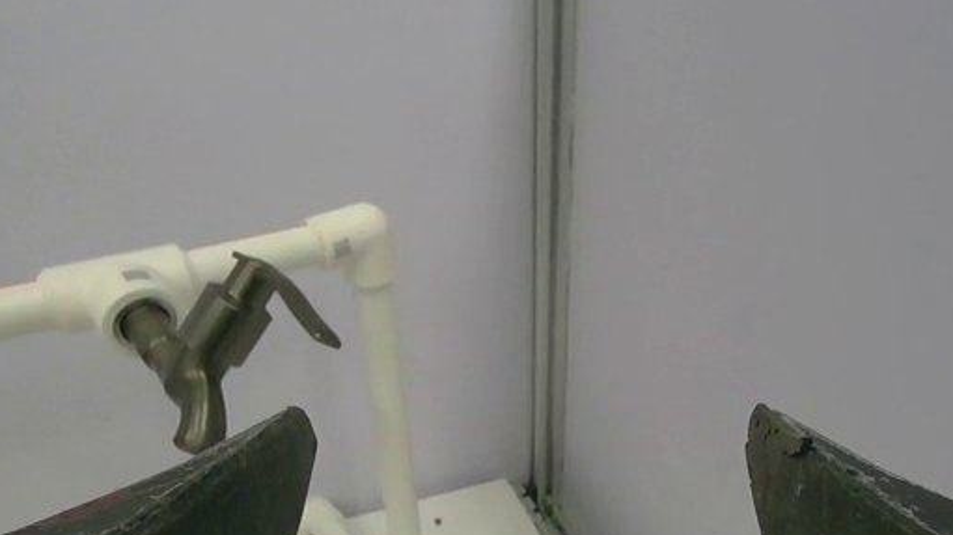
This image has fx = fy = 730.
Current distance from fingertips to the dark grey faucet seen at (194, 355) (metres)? ~0.201m
